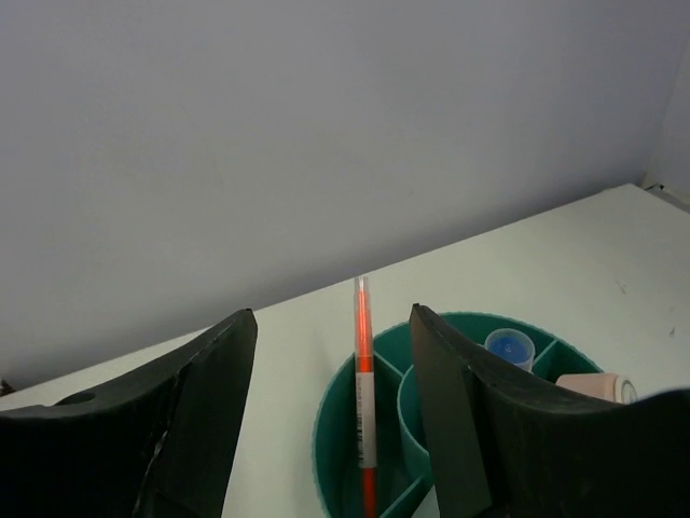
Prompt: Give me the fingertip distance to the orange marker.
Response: approx. 0.093 m

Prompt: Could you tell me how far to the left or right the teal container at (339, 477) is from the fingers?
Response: right by 0.001 m

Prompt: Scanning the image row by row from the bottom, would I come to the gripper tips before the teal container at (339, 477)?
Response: no

